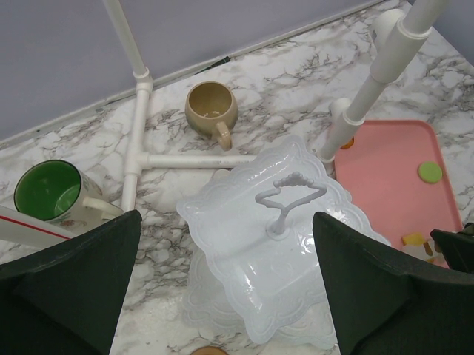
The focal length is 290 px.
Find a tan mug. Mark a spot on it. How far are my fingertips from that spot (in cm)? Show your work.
Where the fingertips would meet: at (226, 217), depth ≈ 14.9 cm
Tan mug: at (211, 110), depth ≈ 58.7 cm
Forward = object depth - fingertip depth = 58.7 - 14.9 = 43.8 cm
Right of the fingertips ≈ -5.0 cm
Down from the fingertips ≈ -16.1 cm
Distance = √(forward² + right² + down²) = √(43.8² + (-5.0)² + (-16.1)²) = 46.9 cm
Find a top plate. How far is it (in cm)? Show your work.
Location: (270, 277)
Opposite edges: (234, 168), (324, 297)
Apparent span = √((324 - 234)² + (297 - 168)²) = 157 px
Actual span ≈ 14.5 cm
Distance = focal length × actual span / apparent span = 290 × 14.5 / 157 = 26.8 cm
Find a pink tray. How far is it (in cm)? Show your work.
Location: (378, 169)
Opposite edges: (375, 121), (409, 233)
Apparent span = √((409 - 375)² + (233 - 121)²) = 117 px
Actual span ≈ 24.1 cm
Distance = focal length × actual span / apparent span = 290 × 24.1 / 117 = 59.7 cm
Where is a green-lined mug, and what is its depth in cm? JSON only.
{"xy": [55, 194], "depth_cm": 49.4}
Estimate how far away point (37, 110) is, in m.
0.59
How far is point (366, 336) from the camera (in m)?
0.09
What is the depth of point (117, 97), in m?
0.64
